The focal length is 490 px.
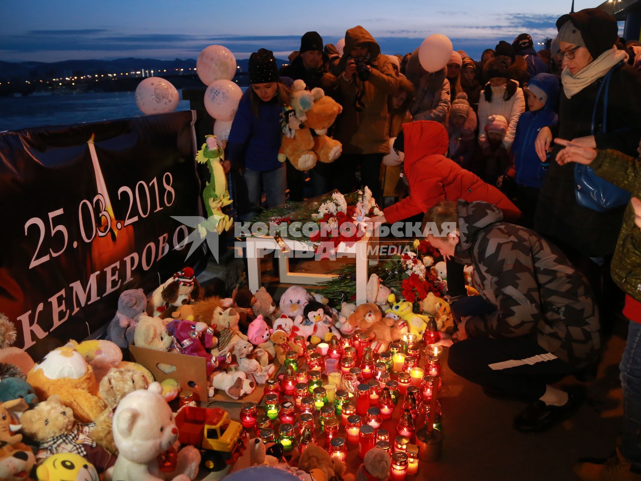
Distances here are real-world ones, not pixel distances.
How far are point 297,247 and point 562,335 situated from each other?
1.83 meters

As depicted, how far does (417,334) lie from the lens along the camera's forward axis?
3.16m

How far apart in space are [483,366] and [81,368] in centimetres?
188

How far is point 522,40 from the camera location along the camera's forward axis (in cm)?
613

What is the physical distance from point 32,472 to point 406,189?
4390 millimetres

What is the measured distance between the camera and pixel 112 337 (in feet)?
9.26

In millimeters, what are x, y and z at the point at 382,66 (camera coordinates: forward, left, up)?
(4463, -555, 1571)

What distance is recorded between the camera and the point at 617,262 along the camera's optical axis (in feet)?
6.11

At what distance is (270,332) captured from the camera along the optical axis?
318cm

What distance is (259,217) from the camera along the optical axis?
3799 mm

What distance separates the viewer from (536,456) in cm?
227

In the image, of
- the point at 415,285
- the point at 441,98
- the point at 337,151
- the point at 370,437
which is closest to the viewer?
the point at 370,437

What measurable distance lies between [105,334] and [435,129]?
8.36 feet

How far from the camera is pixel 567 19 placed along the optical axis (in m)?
2.45

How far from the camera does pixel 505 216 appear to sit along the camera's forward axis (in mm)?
3136

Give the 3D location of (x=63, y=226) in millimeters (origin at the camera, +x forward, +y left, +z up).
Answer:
(2635, 1384, 76)

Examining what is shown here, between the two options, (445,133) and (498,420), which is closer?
(498,420)

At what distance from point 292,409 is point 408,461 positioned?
0.59 meters

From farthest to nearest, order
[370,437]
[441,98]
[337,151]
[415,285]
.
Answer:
[441,98]
[337,151]
[415,285]
[370,437]

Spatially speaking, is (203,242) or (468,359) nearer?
(468,359)

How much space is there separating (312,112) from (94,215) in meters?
1.91

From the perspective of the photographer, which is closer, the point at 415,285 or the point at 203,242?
the point at 415,285

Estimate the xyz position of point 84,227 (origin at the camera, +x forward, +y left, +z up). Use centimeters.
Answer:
(279, 135, 7)
